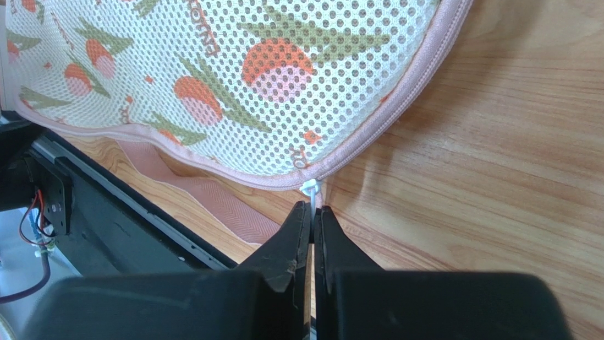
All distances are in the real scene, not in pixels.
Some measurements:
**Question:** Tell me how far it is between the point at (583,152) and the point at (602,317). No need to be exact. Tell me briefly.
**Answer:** Somewhere around 58mm.

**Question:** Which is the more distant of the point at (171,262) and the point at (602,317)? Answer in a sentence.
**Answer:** That's the point at (171,262).

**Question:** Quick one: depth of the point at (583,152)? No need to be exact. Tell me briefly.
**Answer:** Around 113mm.

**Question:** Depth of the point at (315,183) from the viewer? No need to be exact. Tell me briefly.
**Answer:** 141mm.

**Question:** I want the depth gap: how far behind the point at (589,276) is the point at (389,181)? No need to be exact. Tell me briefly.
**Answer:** By about 43mm.

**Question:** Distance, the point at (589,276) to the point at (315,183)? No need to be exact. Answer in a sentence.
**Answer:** It's about 102mm.

